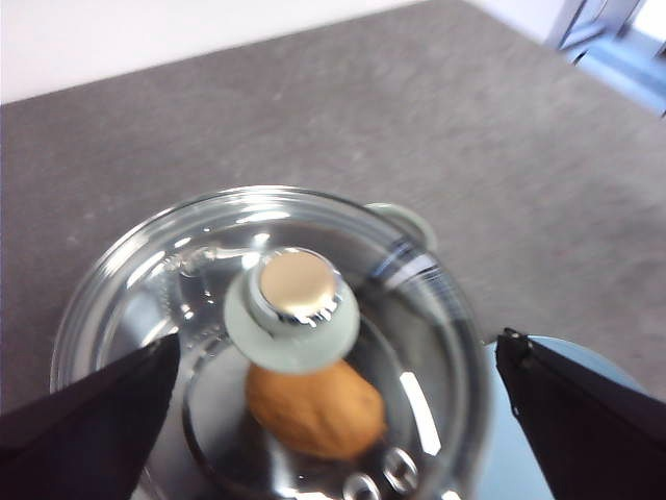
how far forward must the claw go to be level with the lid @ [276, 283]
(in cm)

10cm from the fingertips.

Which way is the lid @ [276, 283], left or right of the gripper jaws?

I'd say left.

